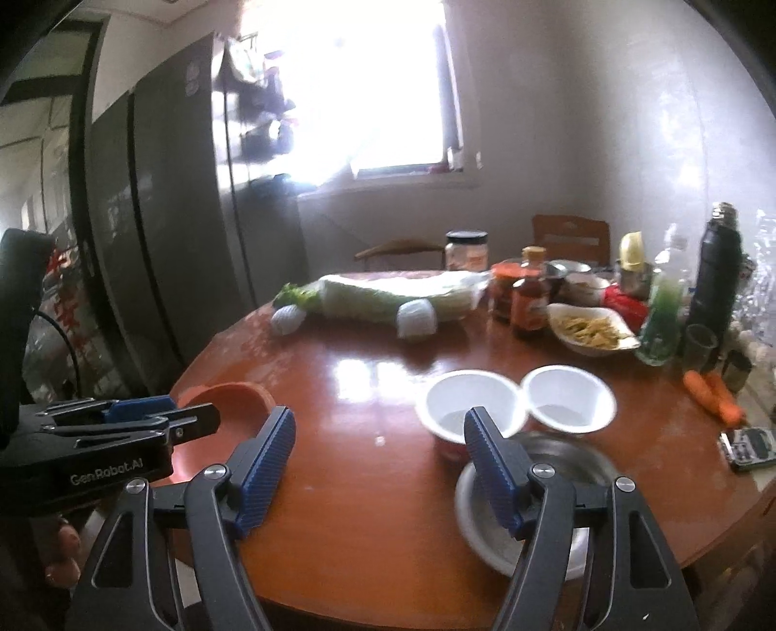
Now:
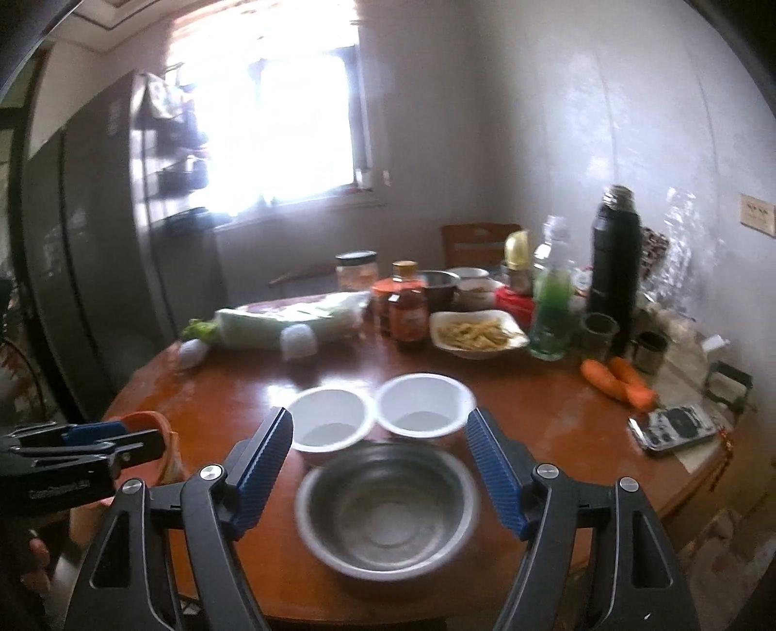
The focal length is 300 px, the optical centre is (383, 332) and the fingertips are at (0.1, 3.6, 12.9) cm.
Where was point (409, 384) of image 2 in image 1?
[549, 375]
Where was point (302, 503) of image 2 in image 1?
[464, 494]
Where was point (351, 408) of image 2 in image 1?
[498, 396]
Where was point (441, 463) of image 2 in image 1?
[594, 462]
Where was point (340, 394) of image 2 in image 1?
[483, 380]
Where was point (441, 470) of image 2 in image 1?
[593, 470]
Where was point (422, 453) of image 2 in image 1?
[576, 450]
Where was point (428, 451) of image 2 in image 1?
[582, 448]
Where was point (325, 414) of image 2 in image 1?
[468, 400]
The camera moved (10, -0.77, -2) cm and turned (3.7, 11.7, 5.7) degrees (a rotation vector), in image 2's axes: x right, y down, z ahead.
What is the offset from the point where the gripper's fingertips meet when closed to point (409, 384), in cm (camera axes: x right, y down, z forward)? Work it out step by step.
Match in image 1: (549, 375)
Lens distortion: too large to triangulate
Estimated depth ≈ 35.8 cm
Right of the camera = (x − centre x) × depth ÷ focal length = (409 − 383) × 35.8 ÷ 300 = 3.1 cm
Down from the camera = (y − centre y) × depth ÷ focal length = (384 − 332) × 35.8 ÷ 300 = 6.2 cm
From the fingertips = (right, down, depth) − fingertips = (3.1, 6.2, 35.8) − (0.1, 3.6, 12.9) = (3.0, 2.6, 22.9) cm
Between the fingers? no
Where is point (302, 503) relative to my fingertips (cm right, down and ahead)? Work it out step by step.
Match in image 1: (464, 494)
Lens distortion: too large to triangulate
Estimated depth ≈ 21.4 cm
Right of the camera ≈ -6.7 cm
Down from the camera ≈ 14.2 cm
From the fingertips = (right, down, depth) − fingertips = (-6.7, 14.2, 21.4) − (0.1, 3.6, 12.9) = (-6.8, 10.6, 8.5) cm
Between the fingers? no
